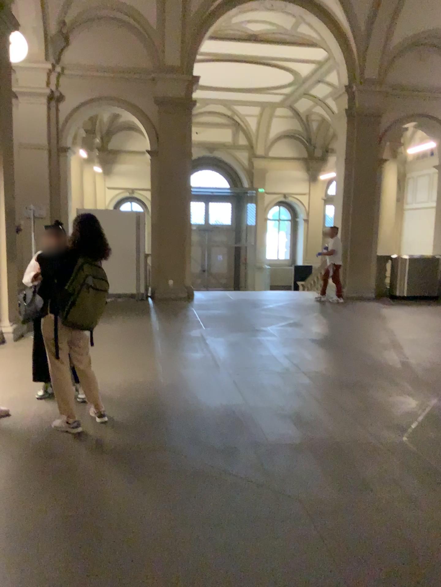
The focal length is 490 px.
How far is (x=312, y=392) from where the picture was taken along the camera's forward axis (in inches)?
183

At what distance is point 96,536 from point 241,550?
0.72 meters

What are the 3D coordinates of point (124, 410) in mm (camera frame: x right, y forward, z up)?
(-815, 4082, -994)

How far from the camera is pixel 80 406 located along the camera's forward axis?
405 centimetres

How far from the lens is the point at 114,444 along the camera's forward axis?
343 cm

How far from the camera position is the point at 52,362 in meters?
3.54

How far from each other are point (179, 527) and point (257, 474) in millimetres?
726

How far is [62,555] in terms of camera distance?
2.27 m

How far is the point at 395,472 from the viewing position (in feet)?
10.3

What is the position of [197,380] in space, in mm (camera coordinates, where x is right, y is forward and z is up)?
(-241, 4918, -897)

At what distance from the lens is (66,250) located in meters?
3.39

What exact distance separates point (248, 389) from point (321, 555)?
2.40 m

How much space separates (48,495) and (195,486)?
838 mm

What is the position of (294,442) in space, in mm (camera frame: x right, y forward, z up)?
(526, 3541, -1096)

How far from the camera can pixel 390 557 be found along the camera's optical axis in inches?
90.4

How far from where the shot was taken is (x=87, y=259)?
343 centimetres
